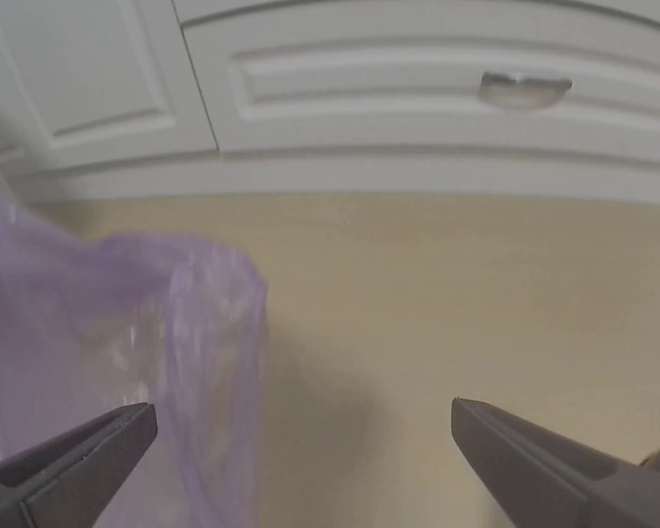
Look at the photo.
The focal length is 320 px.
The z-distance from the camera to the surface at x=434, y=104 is 35.2 cm.
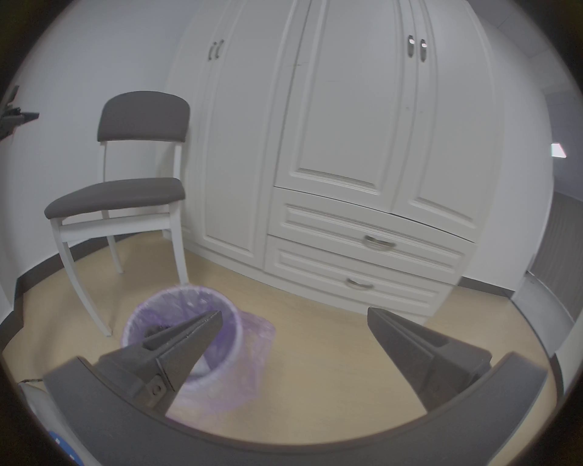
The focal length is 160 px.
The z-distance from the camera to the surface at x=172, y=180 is 45.1 cm.
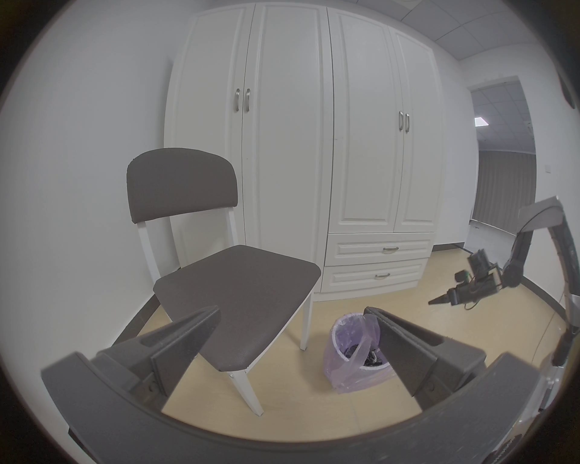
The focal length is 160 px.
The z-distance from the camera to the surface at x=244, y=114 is 56.0 cm.
